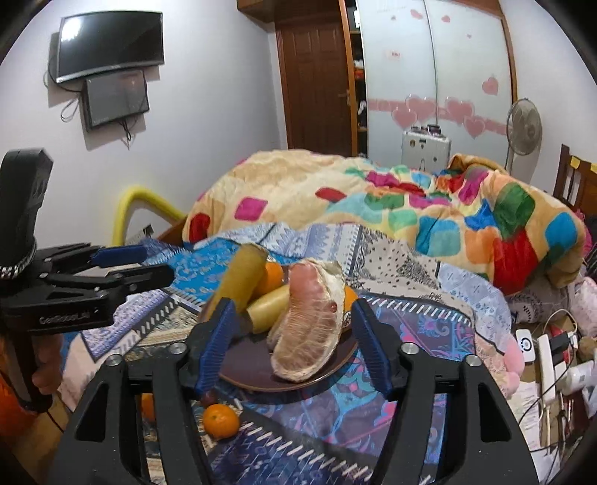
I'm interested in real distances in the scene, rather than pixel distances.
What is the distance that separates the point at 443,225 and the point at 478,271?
0.153 m

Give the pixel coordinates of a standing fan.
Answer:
(524, 127)

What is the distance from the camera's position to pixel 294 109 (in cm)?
238.1

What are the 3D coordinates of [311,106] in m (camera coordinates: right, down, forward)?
(0.224, -1.613, 2.283)

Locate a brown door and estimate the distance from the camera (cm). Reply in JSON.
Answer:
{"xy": [317, 78], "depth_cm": 206.3}

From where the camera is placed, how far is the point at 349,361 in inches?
8.41

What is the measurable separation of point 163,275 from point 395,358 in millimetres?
155

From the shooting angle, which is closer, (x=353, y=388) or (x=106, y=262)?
(x=106, y=262)

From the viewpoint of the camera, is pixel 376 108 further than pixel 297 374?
Yes

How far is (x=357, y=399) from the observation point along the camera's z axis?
175mm

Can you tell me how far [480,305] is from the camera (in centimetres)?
35.3

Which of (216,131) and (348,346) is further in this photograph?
(216,131)

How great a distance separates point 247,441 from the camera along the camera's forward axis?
5.74 inches

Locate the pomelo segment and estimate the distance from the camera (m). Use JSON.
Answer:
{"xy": [312, 321], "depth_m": 0.191}

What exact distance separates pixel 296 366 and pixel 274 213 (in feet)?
1.513

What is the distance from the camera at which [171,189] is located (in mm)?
1348

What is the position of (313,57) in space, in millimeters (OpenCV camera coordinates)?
(244, -2119, 1921)

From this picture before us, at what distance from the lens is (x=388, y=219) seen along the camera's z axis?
53.2 centimetres

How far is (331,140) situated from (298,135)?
41.9 cm

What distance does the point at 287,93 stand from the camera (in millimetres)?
2289
